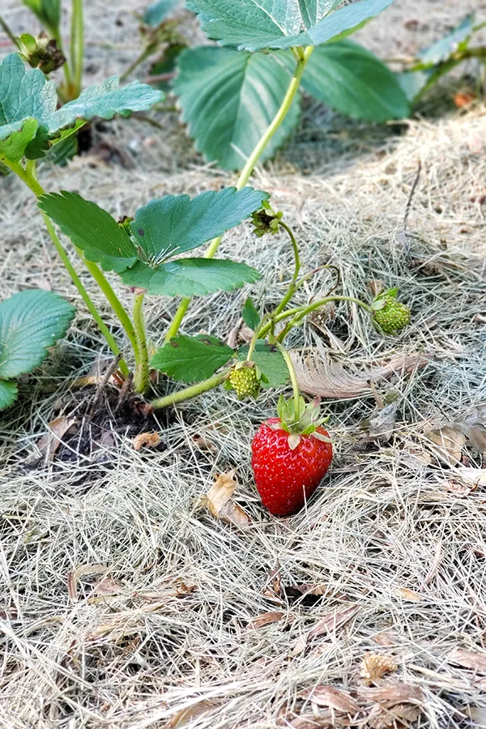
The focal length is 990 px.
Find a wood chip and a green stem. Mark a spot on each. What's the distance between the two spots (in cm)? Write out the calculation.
Wood chip: pixel (392, 695), depth ~ 30.9 cm
Green stem: pixel (250, 169), depth ~ 40.4 cm
Offset across the image ~ 18.8 cm
Depth offset = 40.4 - 30.9 = 9.5 cm
Distance = sqrt(offset across the image**2 + depth offset**2) = sqrt(18.8**2 + 9.5**2) = 21.1 cm
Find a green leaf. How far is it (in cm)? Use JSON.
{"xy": [190, 276], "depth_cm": 34.8}
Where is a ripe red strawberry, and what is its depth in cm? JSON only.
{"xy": [289, 462], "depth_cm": 36.2}
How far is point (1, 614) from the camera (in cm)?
35.6
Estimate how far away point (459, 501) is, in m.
0.365
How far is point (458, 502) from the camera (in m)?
0.365
